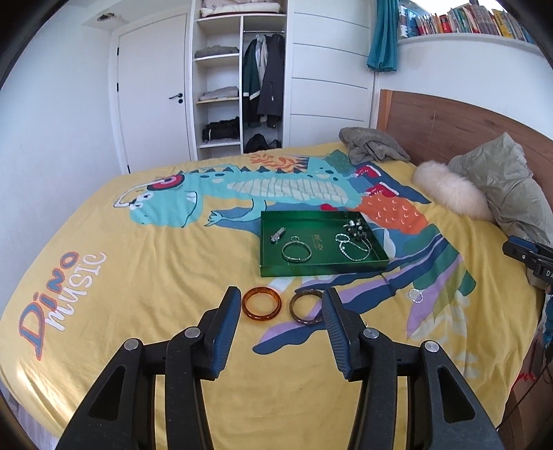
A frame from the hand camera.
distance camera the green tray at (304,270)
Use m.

~0.442 metres

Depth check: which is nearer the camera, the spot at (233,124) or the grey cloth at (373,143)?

The grey cloth at (373,143)

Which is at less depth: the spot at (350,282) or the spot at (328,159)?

The spot at (350,282)

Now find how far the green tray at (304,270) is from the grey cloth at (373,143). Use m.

~0.749 metres

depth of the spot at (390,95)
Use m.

~1.085 metres

